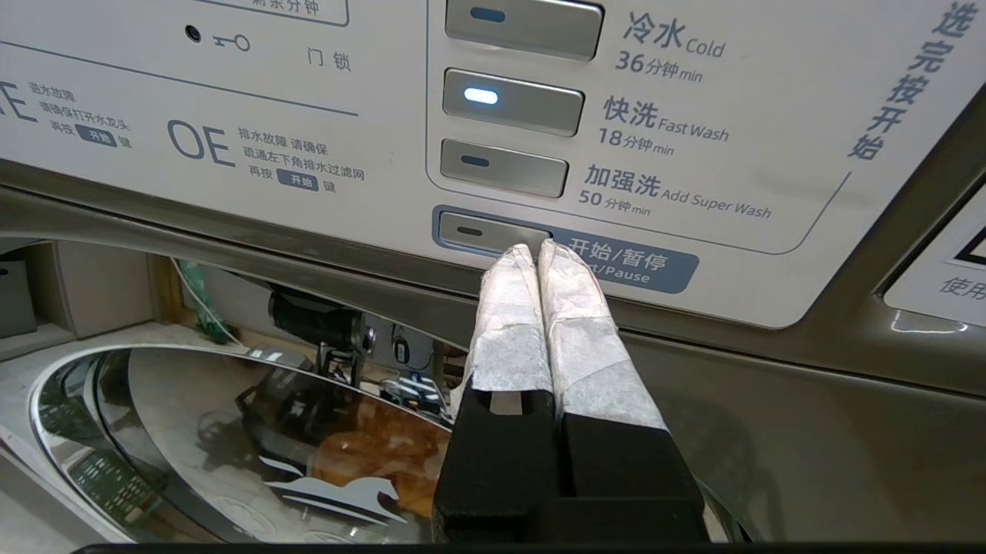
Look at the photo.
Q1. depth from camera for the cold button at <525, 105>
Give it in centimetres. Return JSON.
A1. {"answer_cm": 10.3}

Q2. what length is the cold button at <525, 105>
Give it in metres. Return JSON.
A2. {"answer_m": 0.028}

